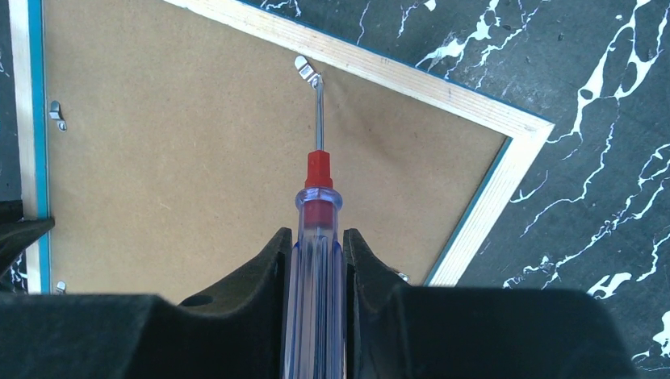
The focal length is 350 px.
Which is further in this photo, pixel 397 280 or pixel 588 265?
pixel 588 265

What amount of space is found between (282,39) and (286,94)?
1.28 inches

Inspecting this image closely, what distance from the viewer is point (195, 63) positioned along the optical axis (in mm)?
221

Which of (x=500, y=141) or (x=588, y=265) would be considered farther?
(x=588, y=265)

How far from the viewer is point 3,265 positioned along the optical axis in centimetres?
27.7

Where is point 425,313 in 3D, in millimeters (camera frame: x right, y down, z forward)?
(9, 13, 35)

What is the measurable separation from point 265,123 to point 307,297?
0.135m

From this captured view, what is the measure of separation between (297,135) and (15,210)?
0.834 feet

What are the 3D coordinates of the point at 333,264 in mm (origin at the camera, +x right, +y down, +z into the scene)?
(0, 28, 131)

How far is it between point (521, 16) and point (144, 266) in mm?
324

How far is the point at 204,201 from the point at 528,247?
0.224 meters

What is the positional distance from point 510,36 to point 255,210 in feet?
0.621

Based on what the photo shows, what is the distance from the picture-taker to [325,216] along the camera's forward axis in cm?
14.1

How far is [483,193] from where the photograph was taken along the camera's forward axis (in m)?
0.205

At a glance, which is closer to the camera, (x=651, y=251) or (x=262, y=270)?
(x=262, y=270)

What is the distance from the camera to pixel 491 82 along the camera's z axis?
7.66 inches

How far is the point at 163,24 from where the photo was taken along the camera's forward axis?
217 mm

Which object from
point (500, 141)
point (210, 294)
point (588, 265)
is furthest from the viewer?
point (588, 265)

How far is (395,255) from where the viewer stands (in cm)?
23.7

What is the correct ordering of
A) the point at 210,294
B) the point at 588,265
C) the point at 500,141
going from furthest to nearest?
the point at 588,265 → the point at 500,141 → the point at 210,294

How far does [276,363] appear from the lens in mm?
94

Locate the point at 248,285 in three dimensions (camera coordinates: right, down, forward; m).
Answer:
(-0.021, 0.023, 0.085)

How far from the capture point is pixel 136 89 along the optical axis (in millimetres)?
238
